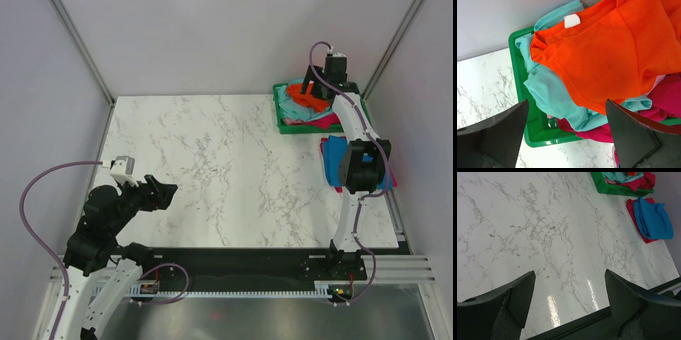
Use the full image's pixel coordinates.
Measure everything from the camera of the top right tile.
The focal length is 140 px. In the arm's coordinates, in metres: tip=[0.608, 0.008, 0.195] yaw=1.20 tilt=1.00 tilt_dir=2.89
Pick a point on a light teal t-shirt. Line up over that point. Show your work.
Light teal t-shirt: at (551, 94)
Spot straight below the gripper: (575, 103)
Gap right in the picture ≈ -0.050 m
Gap up in the picture ≈ 0.016 m
Picture right, in the arm's axes = (cos(yaw), sin(yaw)) = (cos(1.20), sin(1.20)) = (0.362, 0.932)
Picture up, in the arm's axes = (-sin(yaw), cos(yaw)) = (-0.932, 0.362)
Move = gap right * picture right + gap up * picture up = -0.050 * (0.362, 0.932) + 0.016 * (-0.932, 0.362) = (-0.033, -0.041) m
Goal = tip + move = (0.608, 0.008) + (-0.033, -0.041) = (0.575, -0.033) m
Length of the move = sqrt((-0.033)^2 + (-0.041)^2) = 0.053 m
Lined up before the move (within 0.02 m)? 0.053 >= 0.02, so no
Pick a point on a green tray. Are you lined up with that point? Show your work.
Green tray: at (532, 133)
Spot straight below the gripper: (575, 103)
Gap right in the picture ≈ -0.097 m
Gap up in the picture ≈ -0.062 m
Picture right, in the arm's axes = (cos(yaw), sin(yaw)) = (cos(1.20), sin(1.20)) = (0.362, 0.932)
Picture up, in the arm's axes = (-sin(yaw), cos(yaw)) = (-0.932, 0.362)
Move = gap right * picture right + gap up * picture up = -0.097 * (0.362, 0.932) + (-0.062) * (-0.932, 0.362) = (0.023, -0.113) m
Goal = tip + move = (0.608, 0.008) + (0.023, -0.113) = (0.631, -0.105) m
Length of the move = sqrt(0.023^2 + (-0.113)^2) = 0.115 m
Lined up (within 0.02 m)? 0.115 >= 0.02, so no
